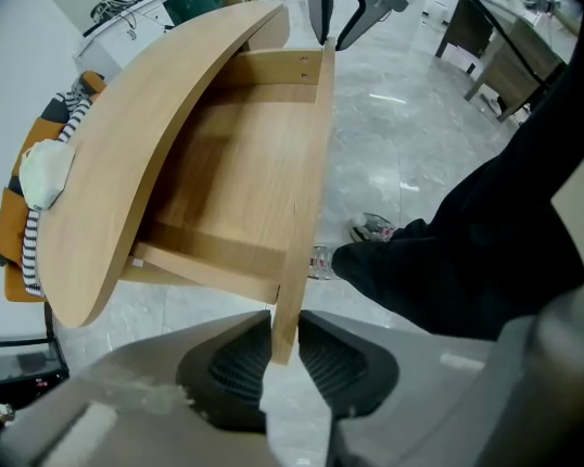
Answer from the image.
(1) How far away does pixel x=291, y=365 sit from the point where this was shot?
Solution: The camera sees pixel x=291, y=365 at a depth of 45.3 cm.
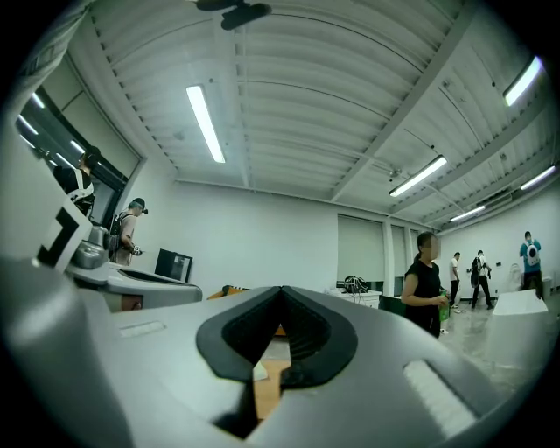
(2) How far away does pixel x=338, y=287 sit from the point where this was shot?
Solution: The camera sees pixel x=338, y=287 at a depth of 245.9 cm.
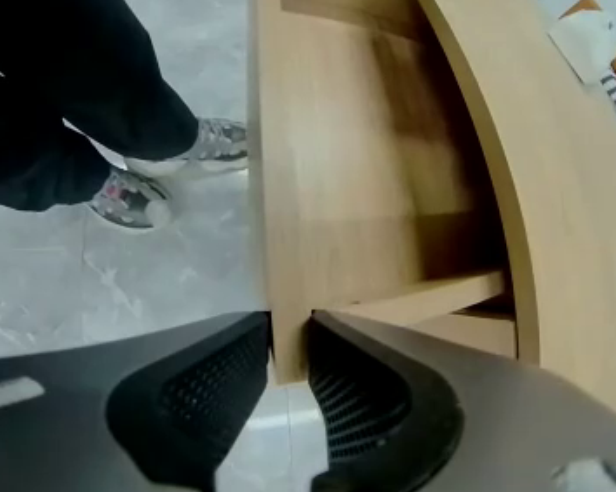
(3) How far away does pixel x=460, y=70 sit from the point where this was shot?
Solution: The camera sees pixel x=460, y=70 at a depth of 14.4 cm.
